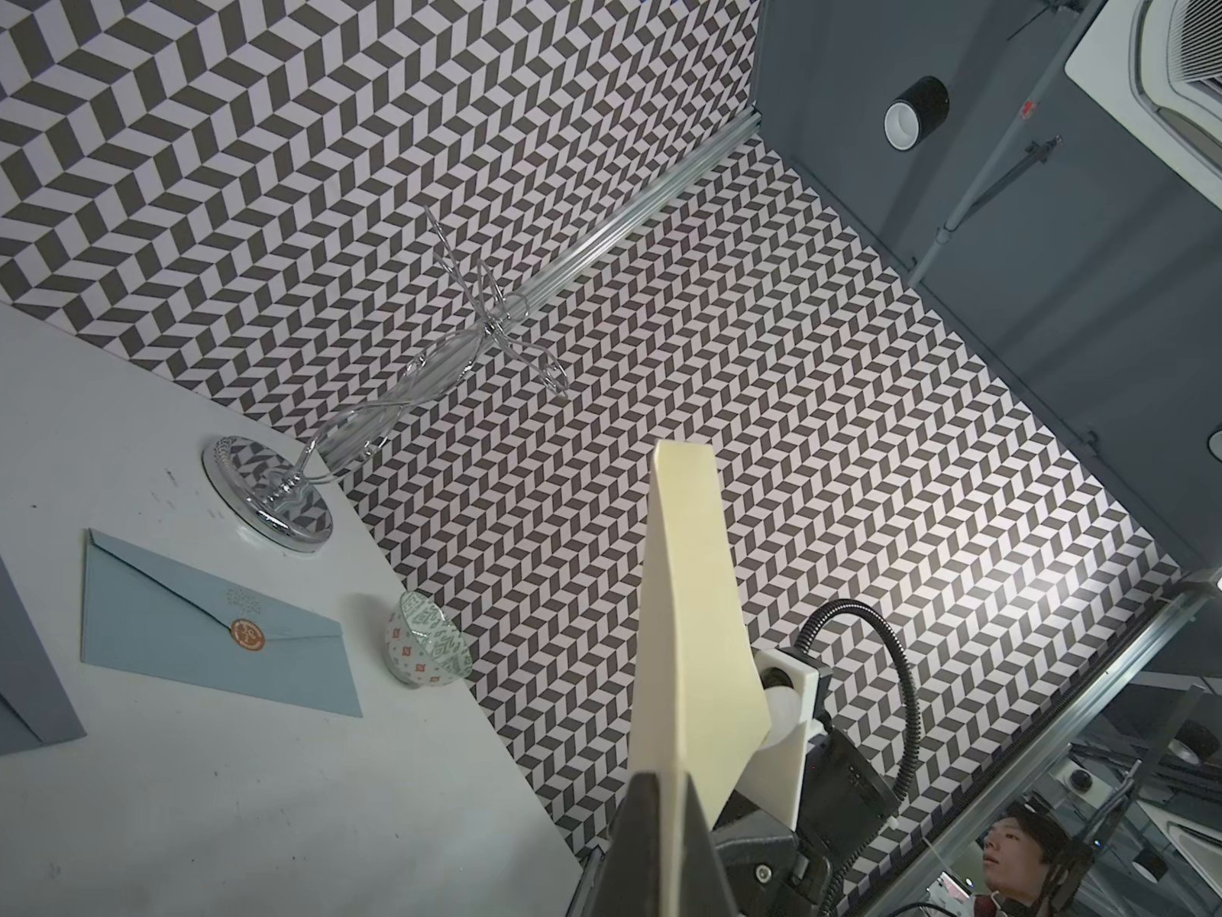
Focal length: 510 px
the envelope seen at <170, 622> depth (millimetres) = 373
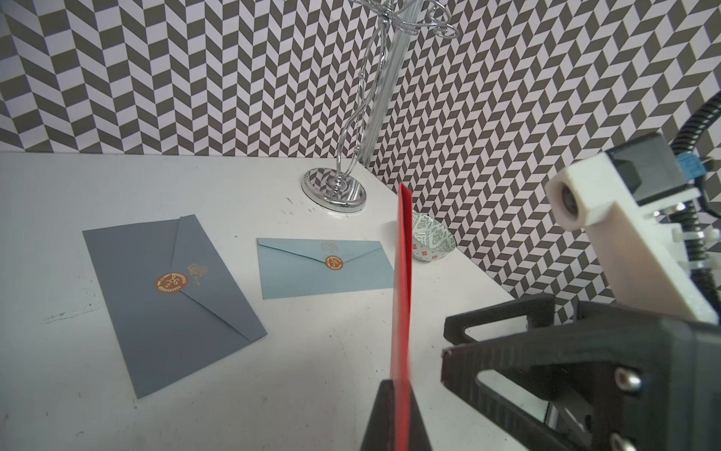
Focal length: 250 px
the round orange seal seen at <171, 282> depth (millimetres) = 297
